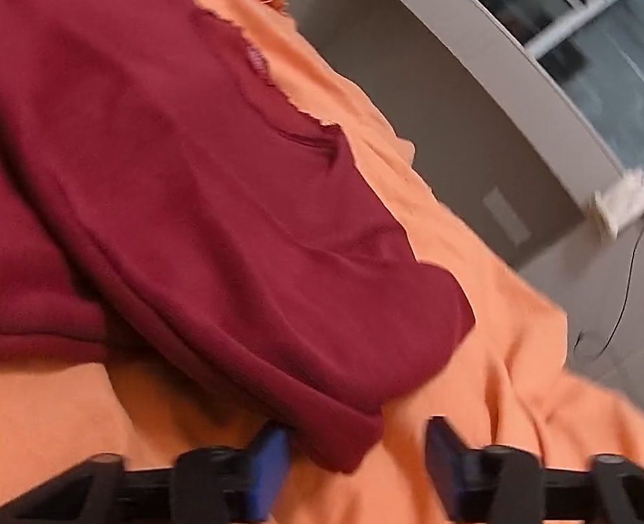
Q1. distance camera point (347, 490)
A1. I'd say 0.191 metres.

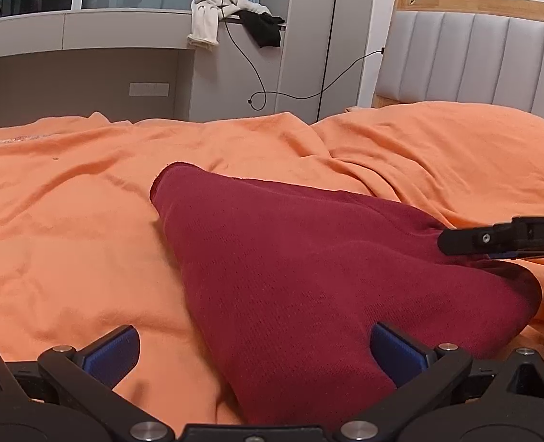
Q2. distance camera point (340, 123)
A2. I'd say 0.706 metres.

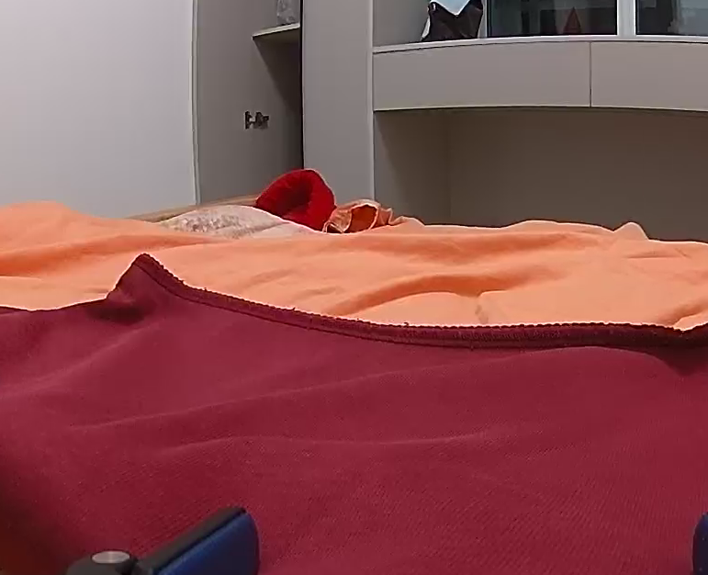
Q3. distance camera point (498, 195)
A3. I'd say 2.393 metres.

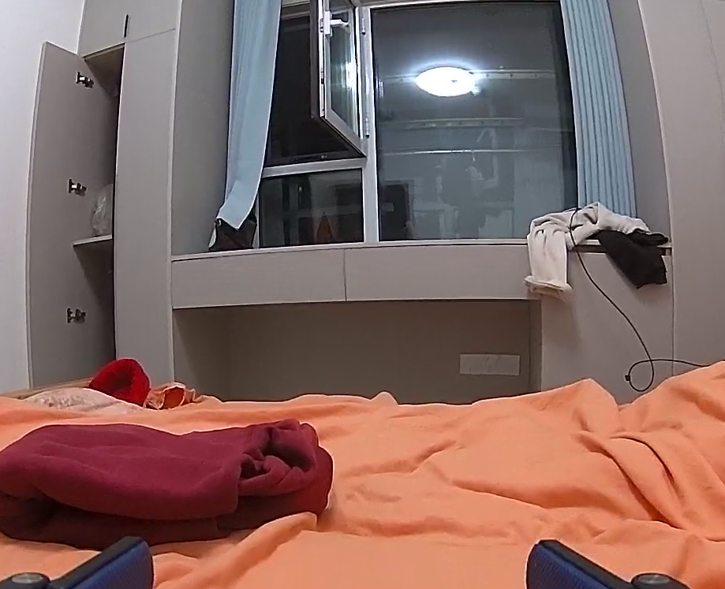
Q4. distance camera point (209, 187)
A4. I'd say 2.431 metres.

